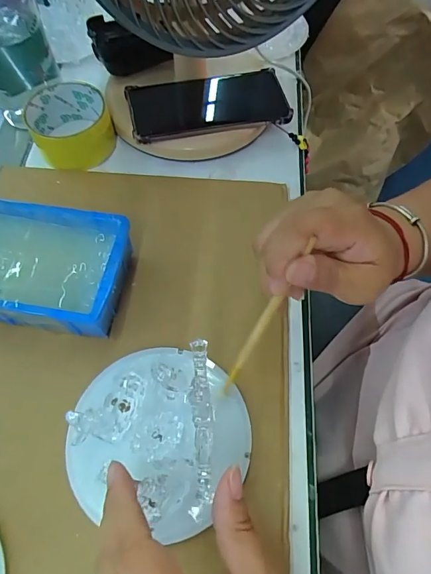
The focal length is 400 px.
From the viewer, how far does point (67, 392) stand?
323 mm

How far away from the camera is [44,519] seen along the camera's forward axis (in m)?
0.28

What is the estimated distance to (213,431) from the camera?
0.934 ft

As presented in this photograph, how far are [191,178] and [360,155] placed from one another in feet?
2.13

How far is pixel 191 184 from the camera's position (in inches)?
16.30

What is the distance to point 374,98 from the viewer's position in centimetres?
86.5

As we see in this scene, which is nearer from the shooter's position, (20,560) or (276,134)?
(20,560)

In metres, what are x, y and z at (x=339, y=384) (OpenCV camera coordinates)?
(0.125, 0.098, 0.403)

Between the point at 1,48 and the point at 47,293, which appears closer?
the point at 47,293

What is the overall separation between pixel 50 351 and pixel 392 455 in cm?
26.2

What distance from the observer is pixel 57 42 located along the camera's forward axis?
1.625 ft

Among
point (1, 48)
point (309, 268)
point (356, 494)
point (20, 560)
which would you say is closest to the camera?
point (309, 268)

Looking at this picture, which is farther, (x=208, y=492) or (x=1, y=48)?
(x=1, y=48)

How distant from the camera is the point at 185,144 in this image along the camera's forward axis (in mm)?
411

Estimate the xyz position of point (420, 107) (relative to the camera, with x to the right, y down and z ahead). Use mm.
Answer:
(472, -414, 926)

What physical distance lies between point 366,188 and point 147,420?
0.89 metres

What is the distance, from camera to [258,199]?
40.7 centimetres

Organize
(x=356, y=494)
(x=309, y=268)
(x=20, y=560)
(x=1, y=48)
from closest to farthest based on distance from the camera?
(x=309, y=268), (x=20, y=560), (x=356, y=494), (x=1, y=48)

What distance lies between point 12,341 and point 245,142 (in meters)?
0.30

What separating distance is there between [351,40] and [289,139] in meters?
0.48

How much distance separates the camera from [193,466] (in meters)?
0.27

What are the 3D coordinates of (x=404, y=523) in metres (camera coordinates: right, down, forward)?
(0.097, 0.122, 0.208)

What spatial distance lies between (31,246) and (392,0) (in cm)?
73.6
